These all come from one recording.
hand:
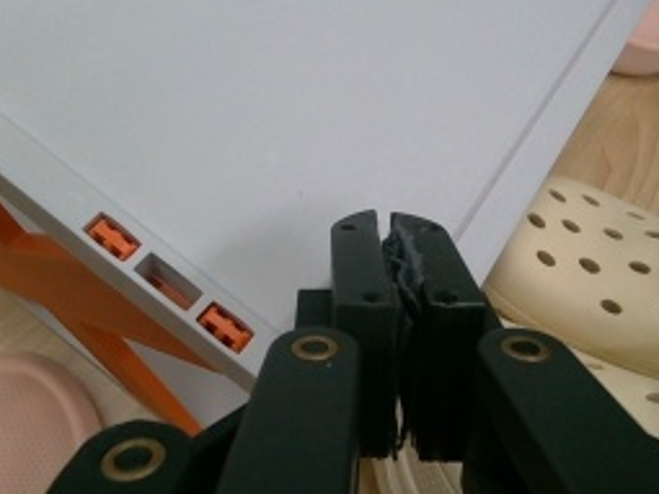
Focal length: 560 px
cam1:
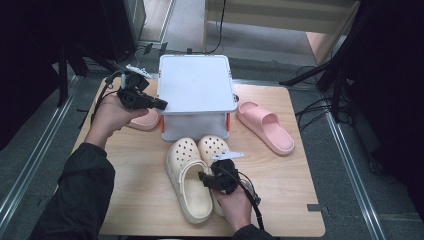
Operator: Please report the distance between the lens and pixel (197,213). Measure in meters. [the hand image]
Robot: about 0.121 m
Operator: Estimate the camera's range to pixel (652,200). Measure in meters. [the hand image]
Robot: about 0.379 m
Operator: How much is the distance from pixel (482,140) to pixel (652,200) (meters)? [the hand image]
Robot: about 0.288 m
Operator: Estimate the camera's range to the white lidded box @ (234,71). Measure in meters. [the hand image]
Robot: about 0.139 m
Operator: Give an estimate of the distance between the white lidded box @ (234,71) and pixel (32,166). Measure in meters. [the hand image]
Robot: about 0.052 m
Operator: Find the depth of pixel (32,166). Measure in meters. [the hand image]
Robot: about 0.114 m
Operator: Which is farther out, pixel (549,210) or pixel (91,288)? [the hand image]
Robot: pixel (549,210)
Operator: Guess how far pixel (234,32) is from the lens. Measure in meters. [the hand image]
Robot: about 0.144 m
